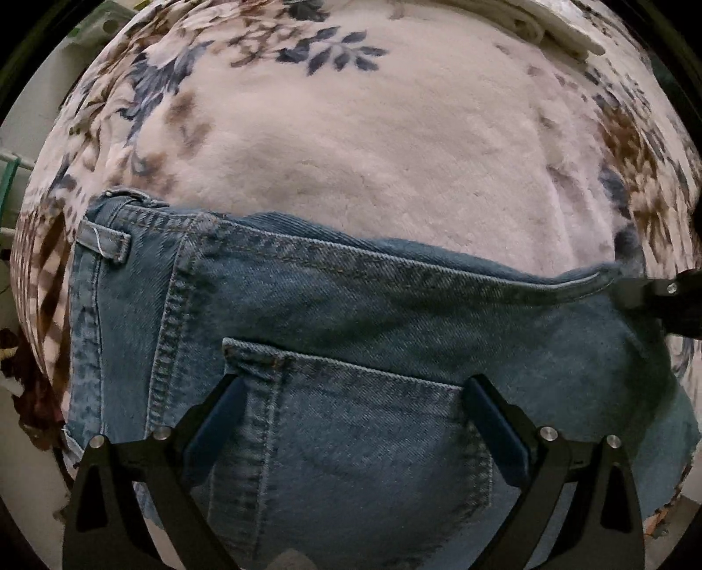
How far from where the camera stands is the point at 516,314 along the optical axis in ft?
0.392

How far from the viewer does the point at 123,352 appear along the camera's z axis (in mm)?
121

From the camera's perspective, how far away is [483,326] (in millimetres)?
119

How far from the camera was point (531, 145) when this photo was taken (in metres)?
0.128
